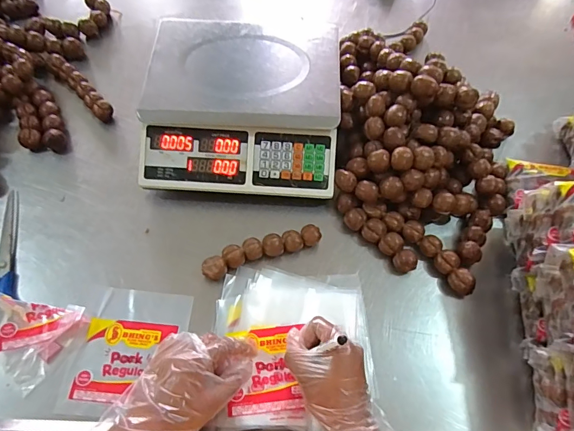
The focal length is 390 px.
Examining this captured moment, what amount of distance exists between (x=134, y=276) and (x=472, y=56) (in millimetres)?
812

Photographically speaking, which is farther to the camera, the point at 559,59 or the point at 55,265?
the point at 559,59

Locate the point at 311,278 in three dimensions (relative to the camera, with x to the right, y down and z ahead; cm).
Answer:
(3.7, 9.8, 60.3)

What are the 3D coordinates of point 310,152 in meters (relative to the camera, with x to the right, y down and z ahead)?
(0.038, -0.101, 0.647)

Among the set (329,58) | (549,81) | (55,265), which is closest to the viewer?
(55,265)

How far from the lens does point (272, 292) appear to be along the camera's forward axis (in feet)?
1.882

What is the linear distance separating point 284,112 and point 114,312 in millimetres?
404

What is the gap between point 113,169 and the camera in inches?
27.74

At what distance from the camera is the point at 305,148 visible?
0.647m

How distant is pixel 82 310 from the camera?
0.554m

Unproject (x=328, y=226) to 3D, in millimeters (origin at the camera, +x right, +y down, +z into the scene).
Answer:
(70, 19, 663)

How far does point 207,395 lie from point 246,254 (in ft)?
0.691

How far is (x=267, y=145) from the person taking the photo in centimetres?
64.7

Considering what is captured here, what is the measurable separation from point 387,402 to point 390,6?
85.6 cm

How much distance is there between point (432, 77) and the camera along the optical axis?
2.128 feet

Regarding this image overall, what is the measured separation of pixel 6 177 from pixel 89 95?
205 millimetres

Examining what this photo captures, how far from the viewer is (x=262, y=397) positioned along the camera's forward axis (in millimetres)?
514

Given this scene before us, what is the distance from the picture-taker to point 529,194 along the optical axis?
0.561 metres

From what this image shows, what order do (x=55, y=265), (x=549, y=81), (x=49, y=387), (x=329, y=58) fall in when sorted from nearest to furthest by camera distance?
(x=49, y=387)
(x=55, y=265)
(x=329, y=58)
(x=549, y=81)

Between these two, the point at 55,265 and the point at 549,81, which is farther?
the point at 549,81

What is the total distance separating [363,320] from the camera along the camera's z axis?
0.575 metres

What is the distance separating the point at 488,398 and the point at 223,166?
56.4 cm

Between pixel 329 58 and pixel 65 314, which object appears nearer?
pixel 65 314
